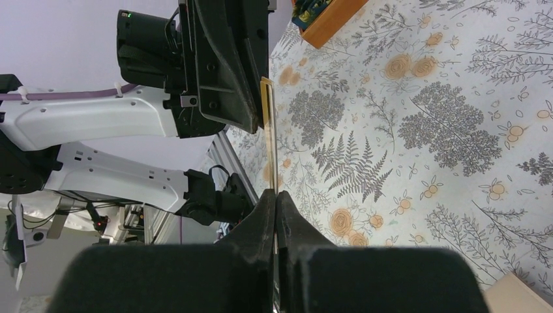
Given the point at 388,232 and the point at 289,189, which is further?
the point at 289,189

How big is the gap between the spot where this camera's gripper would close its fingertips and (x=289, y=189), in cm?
36.8

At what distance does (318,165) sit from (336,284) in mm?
448

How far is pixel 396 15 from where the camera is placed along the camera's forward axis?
0.433 m

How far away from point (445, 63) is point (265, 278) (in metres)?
0.395

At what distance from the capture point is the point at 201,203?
519 mm

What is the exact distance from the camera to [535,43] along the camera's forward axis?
0.283 metres

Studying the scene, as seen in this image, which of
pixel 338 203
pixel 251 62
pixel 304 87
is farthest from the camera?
pixel 304 87

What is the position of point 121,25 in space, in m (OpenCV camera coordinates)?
(-0.147, -0.125, 0.260)

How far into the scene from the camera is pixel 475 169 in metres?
0.294

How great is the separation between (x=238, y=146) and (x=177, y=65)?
43.0 centimetres

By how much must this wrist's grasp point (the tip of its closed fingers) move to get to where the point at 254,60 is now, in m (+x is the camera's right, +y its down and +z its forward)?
(-0.017, -0.088, 0.050)

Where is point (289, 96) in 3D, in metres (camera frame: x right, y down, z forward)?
(0.023, -0.133, 0.596)

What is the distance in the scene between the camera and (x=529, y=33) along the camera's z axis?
290 millimetres

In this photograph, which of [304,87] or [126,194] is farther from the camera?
[304,87]

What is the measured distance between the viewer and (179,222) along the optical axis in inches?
34.46

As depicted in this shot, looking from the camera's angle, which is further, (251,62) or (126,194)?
(126,194)

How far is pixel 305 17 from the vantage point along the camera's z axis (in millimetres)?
517

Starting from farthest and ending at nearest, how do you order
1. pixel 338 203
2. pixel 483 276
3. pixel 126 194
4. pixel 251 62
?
pixel 126 194, pixel 338 203, pixel 483 276, pixel 251 62

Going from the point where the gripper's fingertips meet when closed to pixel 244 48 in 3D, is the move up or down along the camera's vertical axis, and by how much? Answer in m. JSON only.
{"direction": "up", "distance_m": 0.101}

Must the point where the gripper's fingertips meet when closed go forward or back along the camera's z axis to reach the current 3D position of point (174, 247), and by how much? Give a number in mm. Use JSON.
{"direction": "back", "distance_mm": 116}

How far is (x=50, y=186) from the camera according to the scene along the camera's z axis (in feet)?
1.258

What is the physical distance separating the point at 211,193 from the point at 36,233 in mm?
624

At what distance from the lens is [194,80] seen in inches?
9.41

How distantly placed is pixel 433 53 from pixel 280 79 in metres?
0.348

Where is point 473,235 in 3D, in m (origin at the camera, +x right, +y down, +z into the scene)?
(0.194, 0.076, 0.279)

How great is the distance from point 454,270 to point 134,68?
32.2cm
